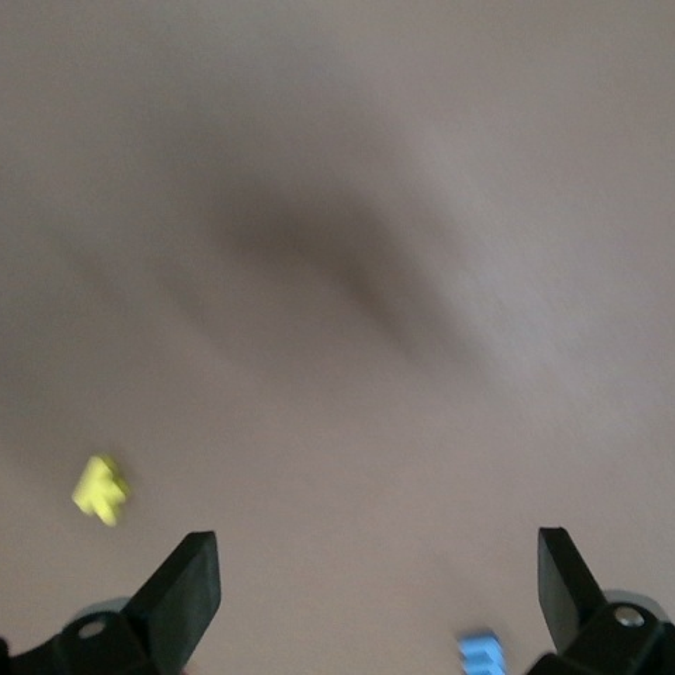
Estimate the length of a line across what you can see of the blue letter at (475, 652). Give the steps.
Physical span ≈ 2.6 cm
Opposite edges: (460, 652), (502, 652)
Span in the image = 502 - 460 = 42 px
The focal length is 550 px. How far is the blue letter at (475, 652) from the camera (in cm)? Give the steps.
Distance from the camera = focal length · physical span / span in the image = 550 · 2.6 / 42 = 34.0 cm
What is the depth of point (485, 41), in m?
0.27
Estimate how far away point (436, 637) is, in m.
0.34
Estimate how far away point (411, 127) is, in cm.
27.8
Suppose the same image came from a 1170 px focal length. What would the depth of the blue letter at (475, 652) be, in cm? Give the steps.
Distance from the camera = focal length · physical span / span in the image = 1170 · 2.6 / 42 = 72.4 cm
